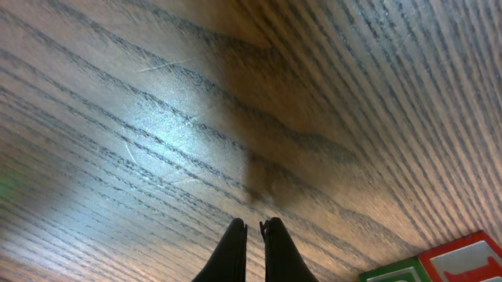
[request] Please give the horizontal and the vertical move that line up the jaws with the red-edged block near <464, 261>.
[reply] right 90mm, down 20mm
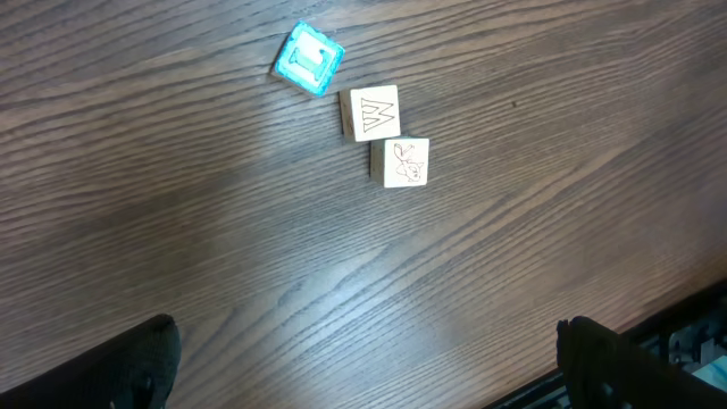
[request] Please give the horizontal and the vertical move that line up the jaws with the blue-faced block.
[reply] left 28mm, up 58mm
